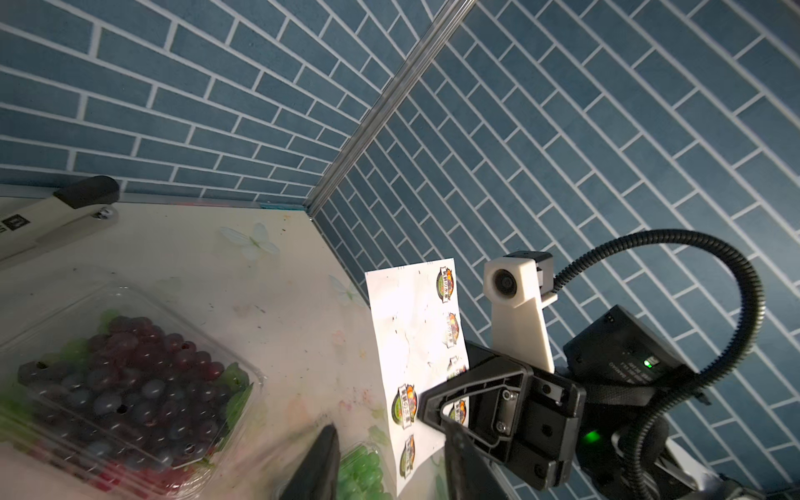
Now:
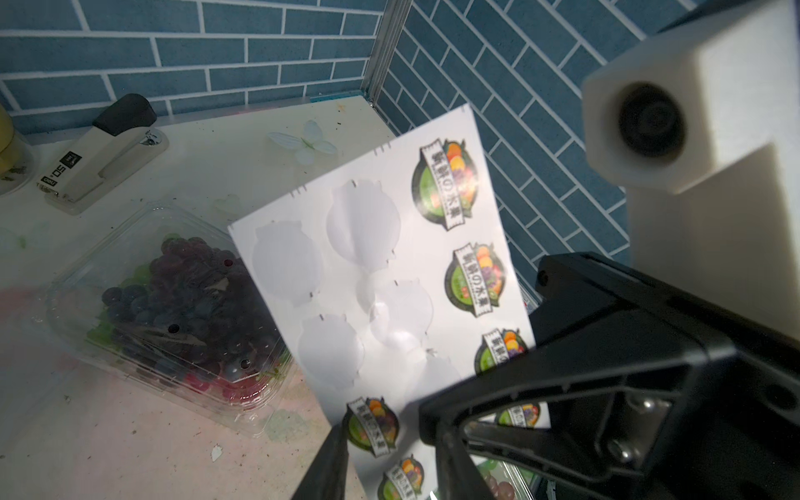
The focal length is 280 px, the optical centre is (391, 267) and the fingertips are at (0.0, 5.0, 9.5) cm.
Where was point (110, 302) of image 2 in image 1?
[31, 377]
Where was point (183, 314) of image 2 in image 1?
[125, 395]
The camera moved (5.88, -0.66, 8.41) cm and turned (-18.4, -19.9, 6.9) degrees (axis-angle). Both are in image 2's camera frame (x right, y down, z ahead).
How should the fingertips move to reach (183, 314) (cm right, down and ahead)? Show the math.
Same point in image 1: (125, 395)
Lens distortion: small
Corrected for the turn = (125, 395) rotated by (18.4, 19.9, -6.9) degrees = (289, 300)
Disparity in x = 289 - 183 = 106 px
Pixels from centre = 289 - 391 = -102 px
Depth = (focal length × move right - pixels from centre × move ahead) / disparity = (280 × 5.88 - (-102) × 8.41) / 106 = (1646.4 - (-857.82)) / 106 = 2504.22 / 106 = 23.6 cm
Right of the camera ≈ -17.4 cm
Down from the camera ≈ 3.7 cm
From the fingertips = (right, down, depth) - fingertips = (-17.4, 3.7, 23.6) - (0.0, 5.0, 9.5) = (-17.4, -1.3, 14.1) cm
If I closed now, would that point be between the fingertips? no
